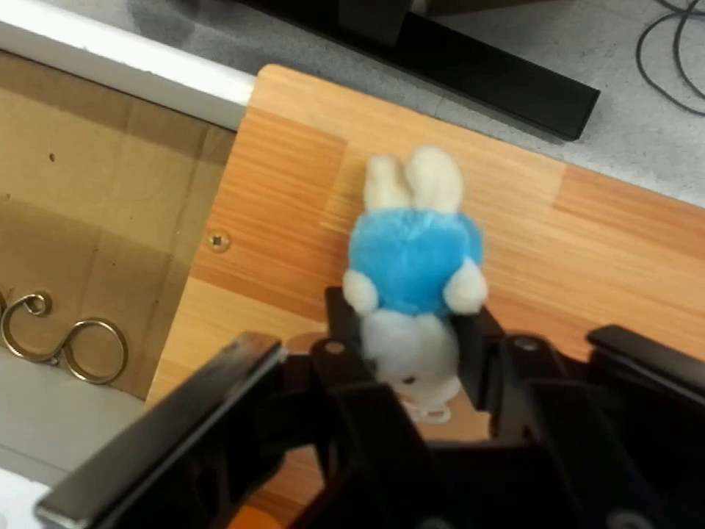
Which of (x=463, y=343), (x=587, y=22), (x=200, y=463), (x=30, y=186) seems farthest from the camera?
(x=587, y=22)

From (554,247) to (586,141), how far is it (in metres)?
0.641

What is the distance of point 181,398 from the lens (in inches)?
4.00

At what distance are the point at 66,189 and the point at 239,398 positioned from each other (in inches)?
9.33

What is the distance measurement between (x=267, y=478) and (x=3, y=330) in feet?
0.809

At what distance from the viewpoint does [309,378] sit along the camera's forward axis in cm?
11.7

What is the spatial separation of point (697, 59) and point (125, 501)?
89.4cm

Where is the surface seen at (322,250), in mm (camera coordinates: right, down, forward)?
(-11, -5, 189)

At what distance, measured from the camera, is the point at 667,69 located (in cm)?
75.5

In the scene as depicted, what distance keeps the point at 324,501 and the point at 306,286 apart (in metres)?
0.109

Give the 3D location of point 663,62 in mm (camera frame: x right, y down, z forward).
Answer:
(417, -273, 755)

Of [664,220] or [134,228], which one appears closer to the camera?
[664,220]

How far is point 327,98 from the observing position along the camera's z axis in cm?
19.1

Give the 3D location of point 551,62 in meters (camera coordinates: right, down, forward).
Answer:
(0.271, -0.275, 0.755)

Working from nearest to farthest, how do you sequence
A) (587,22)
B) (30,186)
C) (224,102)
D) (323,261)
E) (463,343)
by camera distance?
(463,343) < (323,261) < (224,102) < (30,186) < (587,22)

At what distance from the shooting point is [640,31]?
0.754 m

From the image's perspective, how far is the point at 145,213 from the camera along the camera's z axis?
28.8 centimetres

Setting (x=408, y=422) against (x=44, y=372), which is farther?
(x=44, y=372)

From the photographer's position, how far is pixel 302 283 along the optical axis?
189mm

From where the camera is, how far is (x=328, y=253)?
18.9 cm

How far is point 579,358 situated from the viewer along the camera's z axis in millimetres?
122

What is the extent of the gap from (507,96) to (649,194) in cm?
59.9
